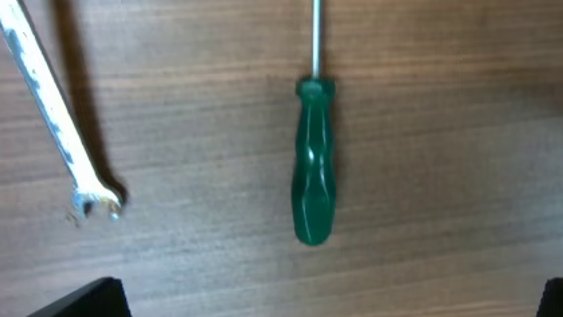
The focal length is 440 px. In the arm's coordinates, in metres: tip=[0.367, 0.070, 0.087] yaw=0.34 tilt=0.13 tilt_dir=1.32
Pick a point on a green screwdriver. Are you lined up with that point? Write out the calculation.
Green screwdriver: pixel (313, 177)
Going straight down, the gripper lands at: (319, 158)
Error right in the picture ≈ -0.002 m
Error up in the picture ≈ -0.008 m
Picture right, in the arm's axes = (cos(yaw), sin(yaw)) = (cos(0.34), sin(0.34)) = (0.943, 0.333)
Picture up, in the arm's axes = (-sin(yaw), cos(yaw)) = (-0.333, 0.943)
Move = error right × picture right + error up × picture up = -0.002 × (0.943, 0.333) + (-0.008) × (-0.333, 0.943) = (0.001, -0.008) m
Goal = tip + move = (0.367, 0.070) + (0.001, -0.008) = (0.368, 0.062) m
Distance to move = √(0.001² + (-0.008)²) = 0.008 m
Lined up (within 0.02 m)? 0.008 < 0.02, so yes
